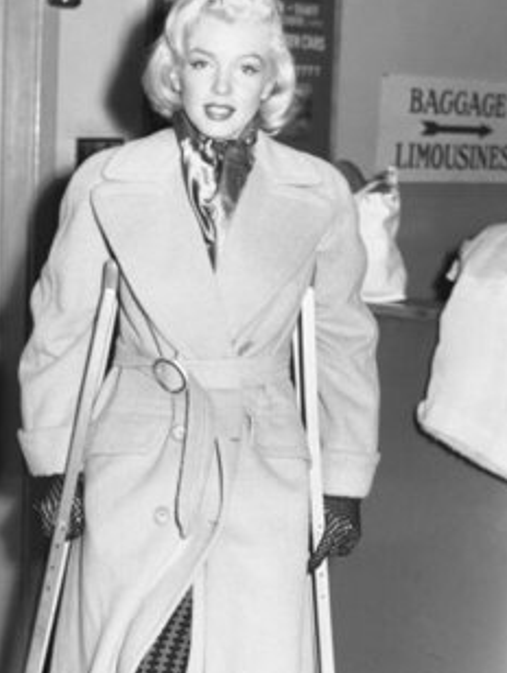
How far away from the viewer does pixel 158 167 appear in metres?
3.67

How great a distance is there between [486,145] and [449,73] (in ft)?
1.06

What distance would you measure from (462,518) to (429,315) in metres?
0.55

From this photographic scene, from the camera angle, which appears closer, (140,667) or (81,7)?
(140,667)

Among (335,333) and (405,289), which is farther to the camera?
(405,289)

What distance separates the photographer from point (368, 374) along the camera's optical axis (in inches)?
152

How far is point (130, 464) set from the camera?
3.65 metres

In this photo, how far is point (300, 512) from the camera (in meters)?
3.71

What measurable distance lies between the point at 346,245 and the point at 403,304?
1.61 metres

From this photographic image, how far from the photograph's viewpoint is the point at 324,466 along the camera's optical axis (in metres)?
3.83

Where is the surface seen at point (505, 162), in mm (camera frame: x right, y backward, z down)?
(870, -6864, -598)

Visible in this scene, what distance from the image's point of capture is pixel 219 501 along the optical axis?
3612 millimetres

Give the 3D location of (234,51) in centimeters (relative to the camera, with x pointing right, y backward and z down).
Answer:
(-3, -357, -51)

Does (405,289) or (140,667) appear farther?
(405,289)

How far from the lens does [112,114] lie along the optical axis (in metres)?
5.44

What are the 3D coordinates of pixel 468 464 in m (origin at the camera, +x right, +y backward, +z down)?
(0.57, -5.18, 0.34)

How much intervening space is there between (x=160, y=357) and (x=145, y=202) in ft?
0.95

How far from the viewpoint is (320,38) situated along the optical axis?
6.07 m

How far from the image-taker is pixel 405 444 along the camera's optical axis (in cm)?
530

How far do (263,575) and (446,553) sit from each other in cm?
167

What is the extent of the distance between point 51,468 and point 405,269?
231 centimetres
